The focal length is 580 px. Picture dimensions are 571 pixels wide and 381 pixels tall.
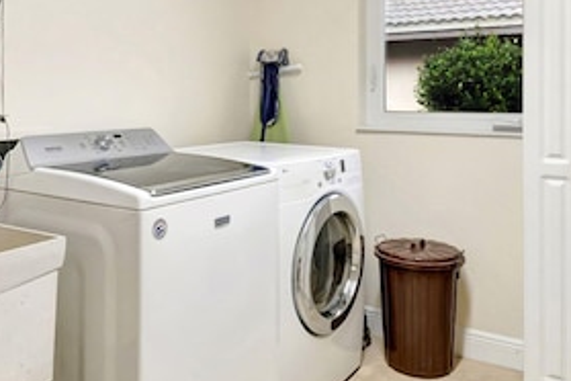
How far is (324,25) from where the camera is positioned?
9.98ft

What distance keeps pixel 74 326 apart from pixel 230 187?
609 millimetres

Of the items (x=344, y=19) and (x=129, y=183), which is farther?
(x=344, y=19)

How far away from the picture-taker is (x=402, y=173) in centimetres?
297

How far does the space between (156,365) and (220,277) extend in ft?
1.04

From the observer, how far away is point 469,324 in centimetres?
294

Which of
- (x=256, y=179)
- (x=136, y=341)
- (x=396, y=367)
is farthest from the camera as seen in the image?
(x=396, y=367)

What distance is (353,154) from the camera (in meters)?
2.64

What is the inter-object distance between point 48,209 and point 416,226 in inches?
71.4

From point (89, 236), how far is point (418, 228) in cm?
177

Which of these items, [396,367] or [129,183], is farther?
[396,367]

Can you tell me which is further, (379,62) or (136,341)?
(379,62)

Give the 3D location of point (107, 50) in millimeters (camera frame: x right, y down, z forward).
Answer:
(-738, -581, 2316)

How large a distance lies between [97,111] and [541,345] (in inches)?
75.8

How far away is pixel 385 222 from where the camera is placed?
10.0 ft

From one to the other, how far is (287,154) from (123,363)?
3.74 ft

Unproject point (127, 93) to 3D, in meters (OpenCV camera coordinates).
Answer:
(-0.68, -0.42, 2.44)

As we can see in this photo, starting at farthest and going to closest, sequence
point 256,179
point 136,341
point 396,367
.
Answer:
point 396,367, point 256,179, point 136,341

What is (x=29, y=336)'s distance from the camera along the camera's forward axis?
4.90ft

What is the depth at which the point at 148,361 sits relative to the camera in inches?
64.5

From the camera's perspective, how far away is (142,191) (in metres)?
1.60

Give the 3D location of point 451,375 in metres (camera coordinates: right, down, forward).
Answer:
(0.72, 0.79, 2.78)

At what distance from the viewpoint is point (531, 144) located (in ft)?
7.42
